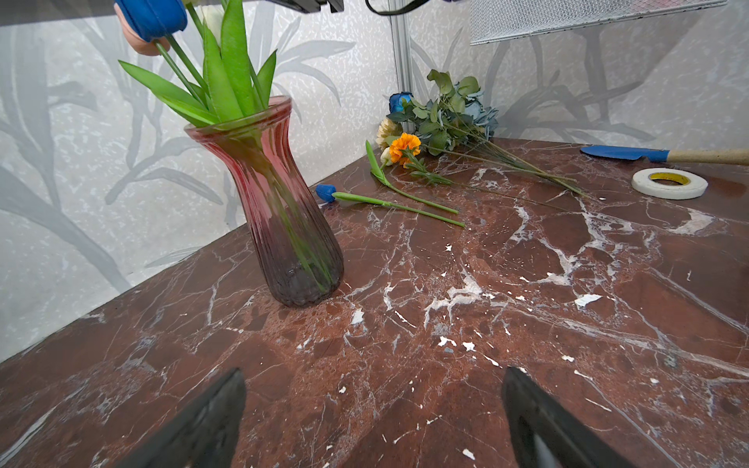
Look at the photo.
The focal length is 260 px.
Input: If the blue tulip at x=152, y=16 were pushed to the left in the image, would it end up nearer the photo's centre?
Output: No
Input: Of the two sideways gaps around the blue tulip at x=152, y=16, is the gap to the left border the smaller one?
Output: Yes
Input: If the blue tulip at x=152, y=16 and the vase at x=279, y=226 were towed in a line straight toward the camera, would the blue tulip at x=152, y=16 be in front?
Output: Yes
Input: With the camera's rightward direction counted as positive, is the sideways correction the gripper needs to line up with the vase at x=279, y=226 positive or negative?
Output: Negative
